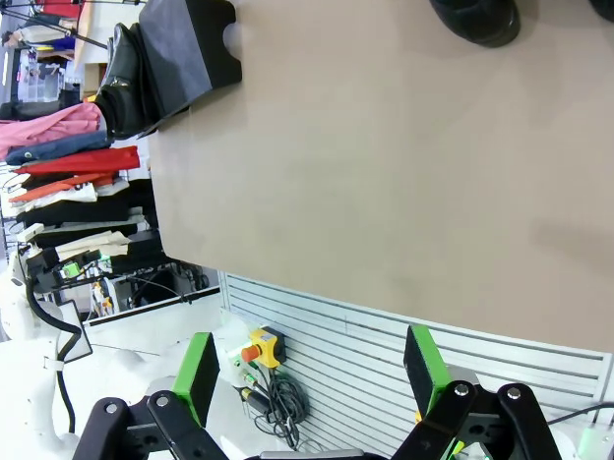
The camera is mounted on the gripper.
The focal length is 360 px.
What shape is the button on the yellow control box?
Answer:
The button is round.
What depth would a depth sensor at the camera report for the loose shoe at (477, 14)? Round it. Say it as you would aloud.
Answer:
twenty-one centimetres
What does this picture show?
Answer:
It shows a robot gripper's view of a tan tabletop with dark footwear on it, with hanging clothes and a coil of cable nearby.
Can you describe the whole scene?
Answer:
A black gripper with green pads on its fingers reaches towards a tan tabletop that has black footwear and a dark block-like object near its edges. Clothes in several colours hang on the left, beside part of a white robot arm. Below the table are a white slatted surface and a coiled cable near a yellow box with a red button.
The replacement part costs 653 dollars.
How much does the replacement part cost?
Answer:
653 dollars
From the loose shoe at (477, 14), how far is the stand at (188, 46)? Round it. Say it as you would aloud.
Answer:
forty-eight centimetres
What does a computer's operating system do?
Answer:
It manages the computer's hardware and lets other programs run.
